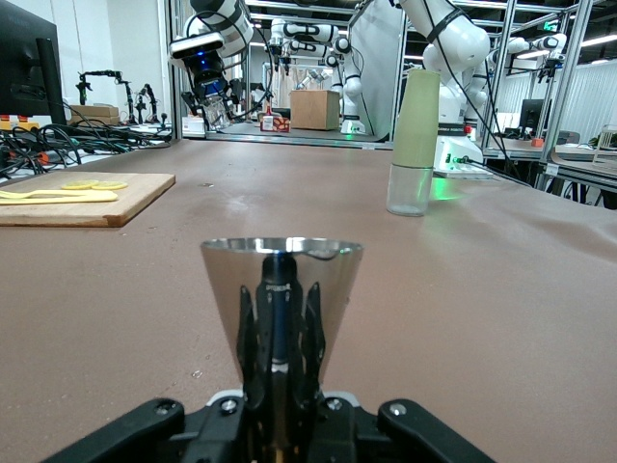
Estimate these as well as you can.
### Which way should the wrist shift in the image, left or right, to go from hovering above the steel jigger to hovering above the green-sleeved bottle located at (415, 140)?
Right.

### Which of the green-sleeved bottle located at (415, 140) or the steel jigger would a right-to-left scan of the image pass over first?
The green-sleeved bottle.

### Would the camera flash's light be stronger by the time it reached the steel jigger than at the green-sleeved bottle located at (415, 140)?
Yes.

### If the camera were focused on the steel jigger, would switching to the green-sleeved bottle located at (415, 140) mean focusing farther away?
Yes.

